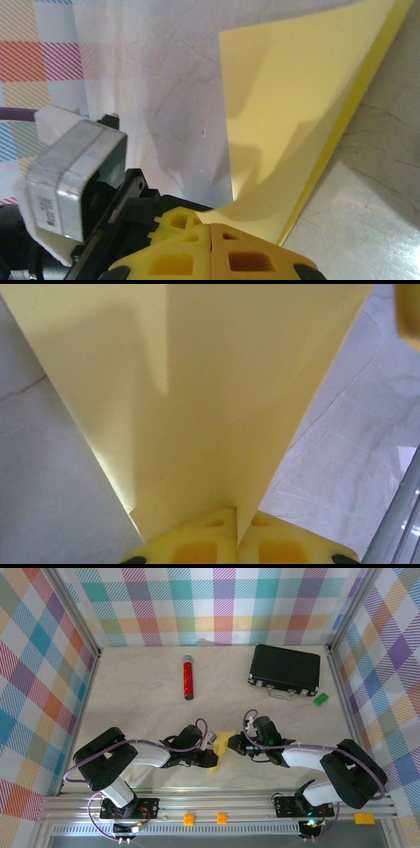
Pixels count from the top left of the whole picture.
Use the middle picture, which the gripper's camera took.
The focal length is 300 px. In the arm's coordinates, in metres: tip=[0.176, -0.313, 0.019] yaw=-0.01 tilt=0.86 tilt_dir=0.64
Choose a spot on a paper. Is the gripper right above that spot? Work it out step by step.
Paper: at (223, 366)
Where the gripper would land: (225, 520)
Error right in the picture ≈ -0.002 m
Error up in the picture ≈ 0.050 m
Picture right, in the arm's axes = (cos(yaw), sin(yaw)) = (cos(-0.01), sin(-0.01)) = (1.000, -0.010)
Picture up, in the arm's axes = (-sin(yaw), cos(yaw)) = (0.010, 1.000)
Move = error right · picture right + error up · picture up = -0.002 · (1.000, -0.010) + 0.050 · (0.010, 1.000) = (-0.002, 0.050) m
Goal = tip + move = (0.176, -0.313) + (-0.002, 0.050) = (0.174, -0.263) m
Length of the move = √((-0.002)² + 0.050²) = 0.050 m
Lined up (within 0.02 m)? 0.050 ≥ 0.02, so no
